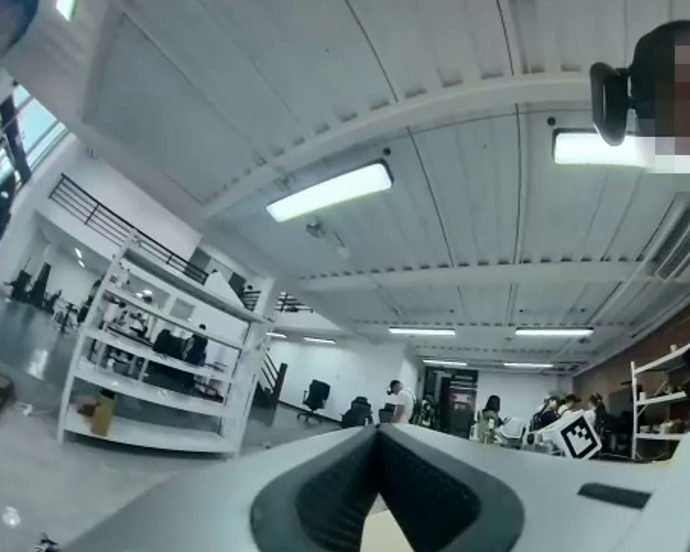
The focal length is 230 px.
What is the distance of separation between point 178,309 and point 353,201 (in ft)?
26.297

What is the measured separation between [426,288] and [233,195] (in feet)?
9.026

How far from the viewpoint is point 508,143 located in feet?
4.166

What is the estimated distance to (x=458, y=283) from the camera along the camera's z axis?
8.616ft

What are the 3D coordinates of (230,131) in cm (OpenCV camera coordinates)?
(-100.1, -126.5, 178.1)

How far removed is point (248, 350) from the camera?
292.2 centimetres

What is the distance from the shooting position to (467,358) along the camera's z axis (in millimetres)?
4489

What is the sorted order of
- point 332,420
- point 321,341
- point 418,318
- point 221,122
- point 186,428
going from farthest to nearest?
point 321,341 → point 332,420 → point 418,318 → point 186,428 → point 221,122

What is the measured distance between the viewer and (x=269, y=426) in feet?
12.534

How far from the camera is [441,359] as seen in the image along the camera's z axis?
471.6 centimetres

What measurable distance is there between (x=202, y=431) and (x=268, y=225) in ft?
9.603

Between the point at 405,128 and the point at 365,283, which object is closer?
the point at 405,128

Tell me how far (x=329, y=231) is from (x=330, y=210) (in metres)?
0.361

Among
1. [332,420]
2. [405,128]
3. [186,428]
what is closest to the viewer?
[405,128]

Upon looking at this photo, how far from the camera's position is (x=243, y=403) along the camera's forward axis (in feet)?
8.867

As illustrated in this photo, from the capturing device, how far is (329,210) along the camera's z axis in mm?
2429

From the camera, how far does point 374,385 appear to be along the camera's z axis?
15.253 feet

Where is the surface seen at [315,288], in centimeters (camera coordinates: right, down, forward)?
(-49.9, 19.9, 384.4)

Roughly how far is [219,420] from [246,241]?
2.636 metres

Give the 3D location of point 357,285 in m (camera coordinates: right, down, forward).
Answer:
(0.191, 0.134, 3.411)

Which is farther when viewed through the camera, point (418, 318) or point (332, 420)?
point (332, 420)

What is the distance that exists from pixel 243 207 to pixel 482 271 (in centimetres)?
295.0

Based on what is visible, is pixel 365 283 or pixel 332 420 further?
pixel 332 420
